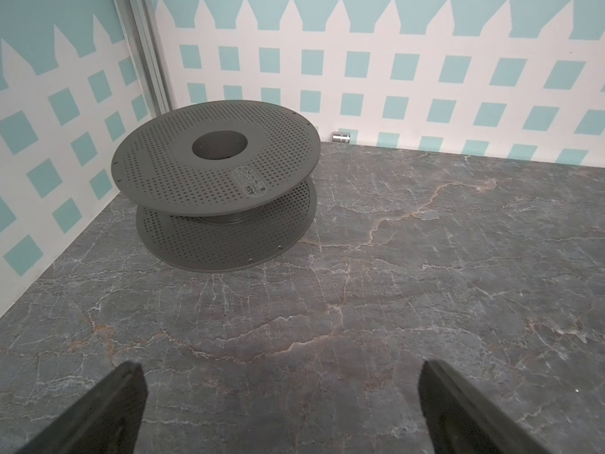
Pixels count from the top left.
### Measure how far point (307, 392) and the grey spool located at (218, 173) are from each other. Roughly is fine. Don't use digits.
Seventeen centimetres.

### Measure how far point (106, 26) and point (186, 326) are from each other. Roughly is fine. Don't use digits.
Thirty-seven centimetres.

### Measure how far point (378, 443) and point (272, 450) are from each other. Roughly is fine. Don't use digits.
Six centimetres.

